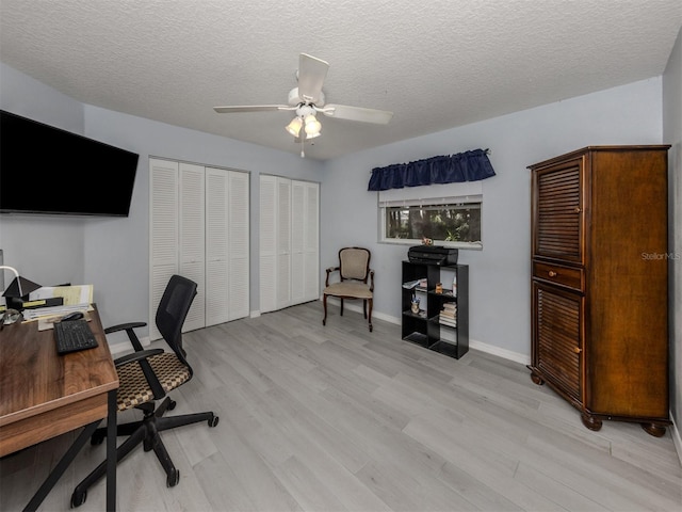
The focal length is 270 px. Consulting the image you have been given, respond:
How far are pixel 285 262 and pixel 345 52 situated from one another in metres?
3.08

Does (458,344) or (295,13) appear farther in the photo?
(458,344)

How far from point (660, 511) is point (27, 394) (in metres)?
2.79

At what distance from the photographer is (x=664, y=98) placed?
79.4 inches

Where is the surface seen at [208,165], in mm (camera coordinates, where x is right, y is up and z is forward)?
(-1679, 1139, 3459)

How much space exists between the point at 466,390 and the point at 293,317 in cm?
248

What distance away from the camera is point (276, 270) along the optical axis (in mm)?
4234

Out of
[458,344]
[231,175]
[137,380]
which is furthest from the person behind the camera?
[231,175]

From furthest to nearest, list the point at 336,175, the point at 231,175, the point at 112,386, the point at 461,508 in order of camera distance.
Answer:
the point at 336,175 → the point at 231,175 → the point at 461,508 → the point at 112,386

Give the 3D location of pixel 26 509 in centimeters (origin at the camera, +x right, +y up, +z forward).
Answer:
(-126, -101, 110)

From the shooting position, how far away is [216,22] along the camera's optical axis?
5.05 ft

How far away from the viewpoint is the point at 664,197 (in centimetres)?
170

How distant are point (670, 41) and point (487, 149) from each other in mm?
1300

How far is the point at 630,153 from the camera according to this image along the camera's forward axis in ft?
5.69

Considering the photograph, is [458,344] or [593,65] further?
[458,344]

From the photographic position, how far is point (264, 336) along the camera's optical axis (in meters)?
3.33

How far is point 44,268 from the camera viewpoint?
229 centimetres

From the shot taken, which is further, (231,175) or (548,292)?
(231,175)

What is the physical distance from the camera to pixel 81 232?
8.57 feet

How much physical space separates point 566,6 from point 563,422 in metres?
2.52

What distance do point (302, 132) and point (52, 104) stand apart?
2121mm

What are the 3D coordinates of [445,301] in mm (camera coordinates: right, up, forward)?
(1210, -522, 3150)

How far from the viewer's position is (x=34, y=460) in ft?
5.16
